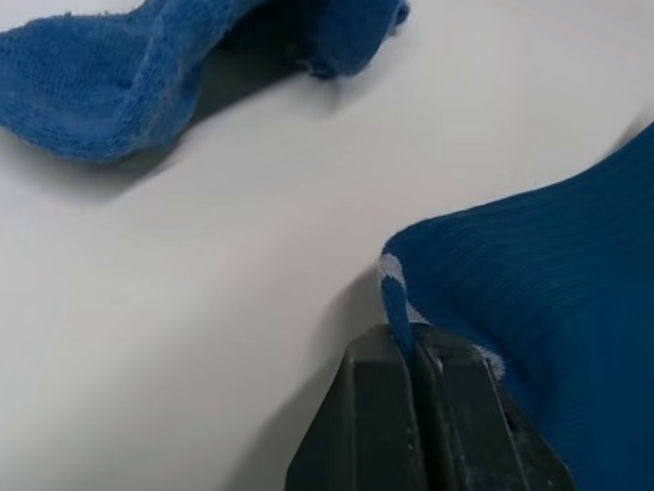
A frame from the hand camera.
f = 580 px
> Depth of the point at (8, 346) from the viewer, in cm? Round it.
11
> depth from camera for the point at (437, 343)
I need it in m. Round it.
0.08
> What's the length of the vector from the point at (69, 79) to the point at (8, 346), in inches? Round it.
3
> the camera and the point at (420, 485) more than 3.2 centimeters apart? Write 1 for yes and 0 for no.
1
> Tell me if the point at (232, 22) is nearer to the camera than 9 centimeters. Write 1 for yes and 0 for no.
0
